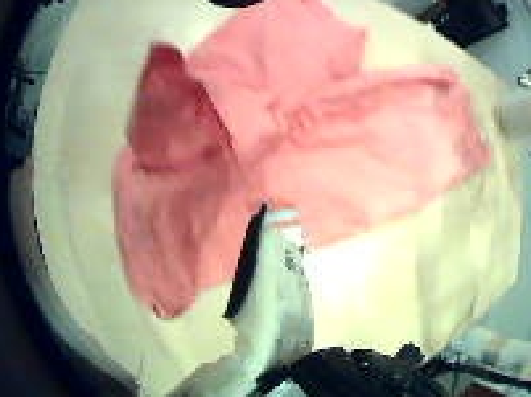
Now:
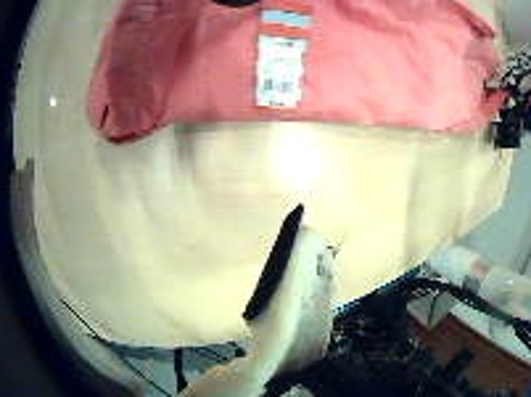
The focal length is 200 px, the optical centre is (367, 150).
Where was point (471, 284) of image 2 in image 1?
[490, 358]
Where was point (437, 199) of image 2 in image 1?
[455, 296]
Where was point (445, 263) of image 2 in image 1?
[466, 345]
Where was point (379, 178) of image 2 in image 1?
[408, 294]
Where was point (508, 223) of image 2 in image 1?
[526, 289]
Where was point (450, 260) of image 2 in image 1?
[471, 342]
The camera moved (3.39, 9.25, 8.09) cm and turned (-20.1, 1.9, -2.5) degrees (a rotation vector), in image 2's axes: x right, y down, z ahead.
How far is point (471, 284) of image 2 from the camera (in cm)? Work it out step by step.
Match in image 1: (490, 358)
Lens distortion: too large to triangulate
Estimated depth ≈ 37.6 cm
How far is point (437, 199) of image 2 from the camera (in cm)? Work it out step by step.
Match in image 1: (455, 296)
Lens distortion: too large to triangulate
Estimated depth ≈ 37.5 cm
